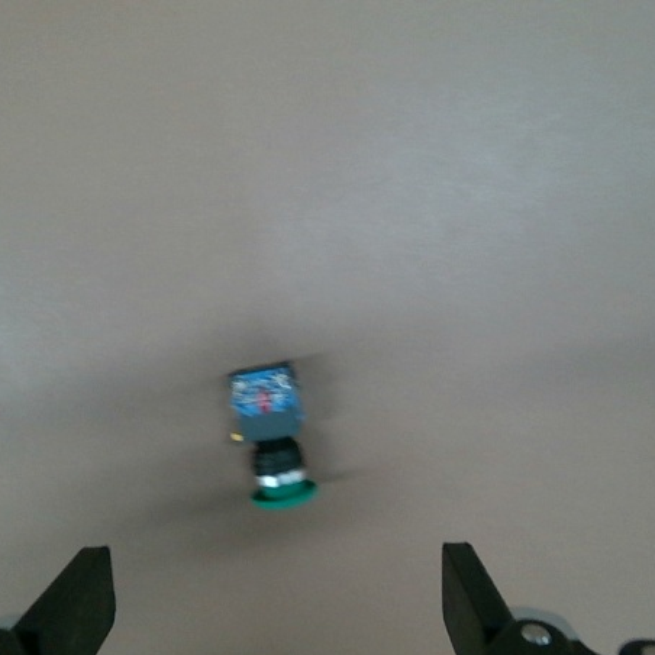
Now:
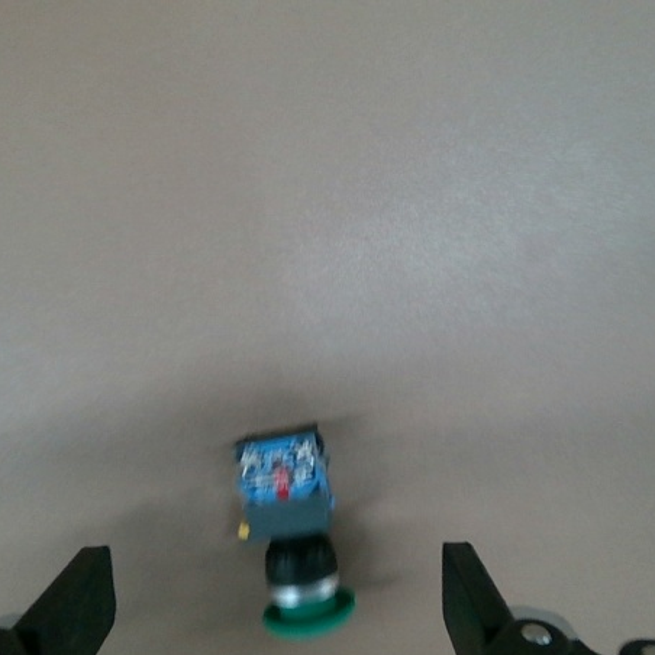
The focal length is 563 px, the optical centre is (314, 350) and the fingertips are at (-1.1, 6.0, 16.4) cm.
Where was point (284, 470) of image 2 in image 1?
[265, 394]
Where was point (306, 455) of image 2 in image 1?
[282, 383]
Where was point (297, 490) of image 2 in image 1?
[276, 407]
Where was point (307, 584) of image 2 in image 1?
[283, 471]
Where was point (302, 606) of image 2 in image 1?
[279, 486]
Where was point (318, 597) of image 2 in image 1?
[290, 481]
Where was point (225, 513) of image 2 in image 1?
[222, 422]
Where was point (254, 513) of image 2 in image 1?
[245, 423]
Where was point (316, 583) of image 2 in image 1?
[289, 470]
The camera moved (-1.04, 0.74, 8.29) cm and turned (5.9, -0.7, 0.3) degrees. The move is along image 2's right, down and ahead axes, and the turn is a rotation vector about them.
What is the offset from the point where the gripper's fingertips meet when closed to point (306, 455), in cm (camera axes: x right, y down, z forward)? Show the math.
Match in image 1: (282, 383)
Lens distortion: small
With the camera's turn undone = (282, 383) rotated by (-5.9, 0.7, -0.3) degrees = (289, 442)
Parallax in x = 289 - 306 = -17 px
Pixels from centre = 289 - 314 = -25 px
Depth = (focal length * move right - pixels from centre * move ahead) / parallax = (563 * (-1.04) - (-25) * 8.29) / (-17) = (-585.52 - (-207.25)) / (-17) = -378.27 / (-17) = 22.3 cm
Right of the camera = (x - centre x) * depth / focal length = (306 - 314) * 22.3 / 563 = -0.3 cm
Down from the camera = (y - centre y) * depth / focal length = (455 - 350) * 22.3 / 563 = 4.2 cm
Offset = (right, down, depth) - fingertips = (-0.3, 4.2, 22.3) - (-1.1, 6.0, 16.4) = (0.8, -1.8, 5.9) cm
Would closing now pinch that exact spot? no
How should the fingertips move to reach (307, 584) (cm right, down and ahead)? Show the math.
Match in image 1: (283, 471)
Lens distortion: small
With the camera's turn undone = (283, 471) rotated by (-5.9, 0.7, -0.3) degrees = (290, 533)
Parallax in y = 533 - 584 = -51 px
Pixels from centre = 533 - 350 = 183 px
Depth = (focal length * move down - pixels from centre * move ahead) / parallax = (563 * 0.74 - 183 * 8.29) / (-51) = (416.62 - 1517.07) / (-51) = -1100.45 / (-51) = 21.6 cm
Right of the camera = (x - centre x) * depth / focal length = (307 - 314) * 21.6 / 563 = -0.3 cm
Down from the camera = (y - centre y) * depth / focal length = (584 - 350) * 21.6 / 563 = 9.0 cm
Offset = (right, down, depth) - fingertips = (-0.3, 9.0, 21.6) - (-1.1, 6.0, 16.4) = (0.8, 3.0, 5.2) cm
Would closing now pinch that exact spot? no
